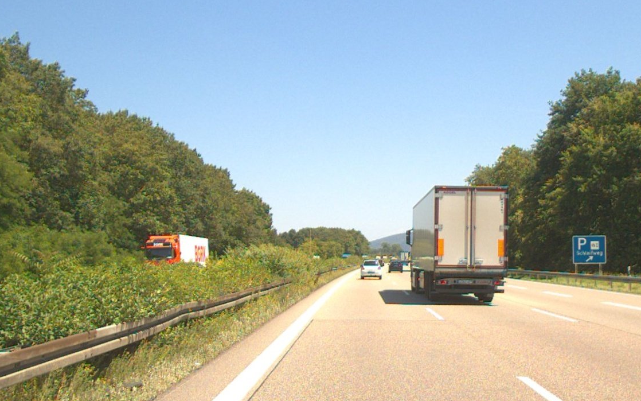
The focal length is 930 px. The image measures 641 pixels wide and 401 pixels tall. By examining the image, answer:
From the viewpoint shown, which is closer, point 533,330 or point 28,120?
point 533,330

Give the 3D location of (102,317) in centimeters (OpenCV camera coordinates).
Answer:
(-266, 137, 1148)

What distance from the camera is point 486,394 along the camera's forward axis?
10.5 metres

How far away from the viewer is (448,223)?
103ft

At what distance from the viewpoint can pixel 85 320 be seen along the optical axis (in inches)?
406

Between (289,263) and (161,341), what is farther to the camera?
(289,263)

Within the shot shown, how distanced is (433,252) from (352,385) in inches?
793

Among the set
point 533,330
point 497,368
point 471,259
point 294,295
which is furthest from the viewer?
point 294,295

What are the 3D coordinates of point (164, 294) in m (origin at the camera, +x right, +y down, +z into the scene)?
(-2.27, 1.31, 13.62)

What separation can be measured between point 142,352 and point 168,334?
1508 mm

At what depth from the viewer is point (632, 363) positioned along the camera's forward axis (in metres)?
13.7

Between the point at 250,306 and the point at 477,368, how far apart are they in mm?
10931

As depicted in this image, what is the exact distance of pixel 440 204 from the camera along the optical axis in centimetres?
3081

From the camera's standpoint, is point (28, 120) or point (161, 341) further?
point (28, 120)

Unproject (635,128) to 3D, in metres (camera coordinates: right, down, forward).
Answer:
(26.21, -5.73, 75.99)

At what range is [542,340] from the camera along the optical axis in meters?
17.6

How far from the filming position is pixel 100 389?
30.1ft

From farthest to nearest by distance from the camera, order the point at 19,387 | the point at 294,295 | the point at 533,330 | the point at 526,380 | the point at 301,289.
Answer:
1. the point at 301,289
2. the point at 294,295
3. the point at 533,330
4. the point at 526,380
5. the point at 19,387

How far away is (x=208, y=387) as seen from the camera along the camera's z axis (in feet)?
36.4

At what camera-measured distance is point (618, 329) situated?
67.9 feet

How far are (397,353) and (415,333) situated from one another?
4297 millimetres

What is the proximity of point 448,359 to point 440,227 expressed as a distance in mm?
16969

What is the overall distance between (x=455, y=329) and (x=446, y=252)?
11.0m
